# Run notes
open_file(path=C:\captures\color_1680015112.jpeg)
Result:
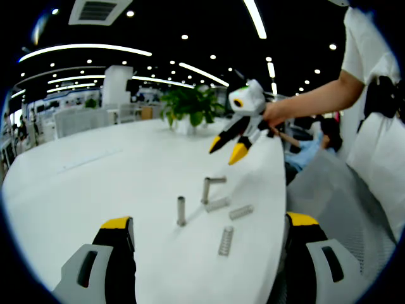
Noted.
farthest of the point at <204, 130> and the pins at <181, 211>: the point at <204, 130>
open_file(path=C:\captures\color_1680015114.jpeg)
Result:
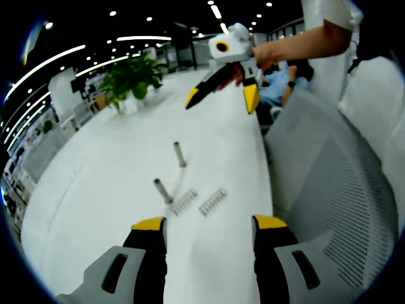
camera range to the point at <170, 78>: 1.26 m
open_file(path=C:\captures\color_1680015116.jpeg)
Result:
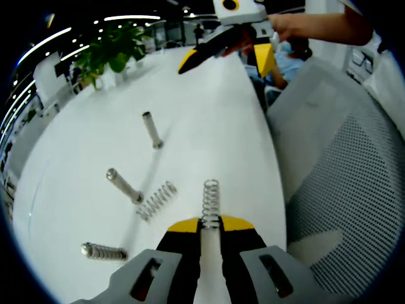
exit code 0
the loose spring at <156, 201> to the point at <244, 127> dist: 0.17 m
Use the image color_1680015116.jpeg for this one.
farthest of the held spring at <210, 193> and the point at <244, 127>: the point at <244, 127>
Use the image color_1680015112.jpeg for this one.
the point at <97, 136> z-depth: 0.59 m
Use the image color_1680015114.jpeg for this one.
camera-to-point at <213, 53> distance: 0.21 m
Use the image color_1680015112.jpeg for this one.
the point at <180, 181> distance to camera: 0.33 m
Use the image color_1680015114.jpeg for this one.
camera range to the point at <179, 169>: 0.28 m
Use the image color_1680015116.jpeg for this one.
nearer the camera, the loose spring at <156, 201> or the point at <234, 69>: the loose spring at <156, 201>
